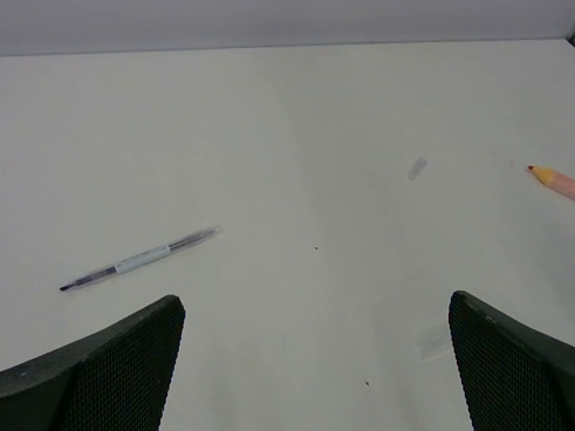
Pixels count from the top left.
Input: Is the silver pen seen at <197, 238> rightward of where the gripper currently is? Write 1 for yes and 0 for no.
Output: 0
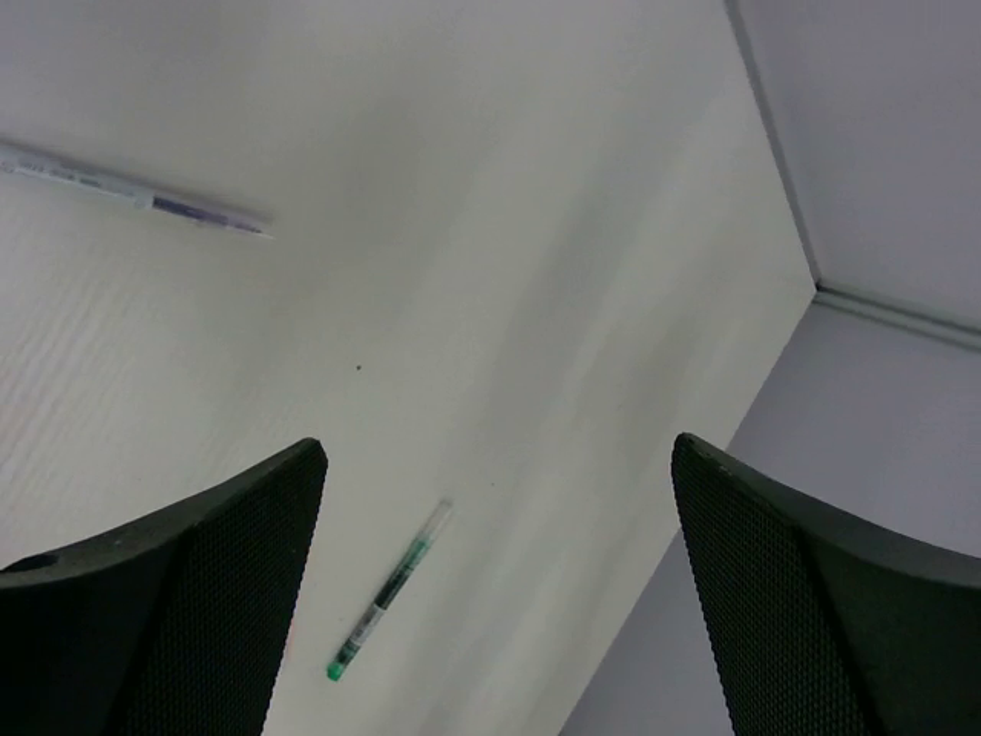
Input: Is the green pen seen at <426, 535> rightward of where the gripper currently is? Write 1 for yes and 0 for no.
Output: 0
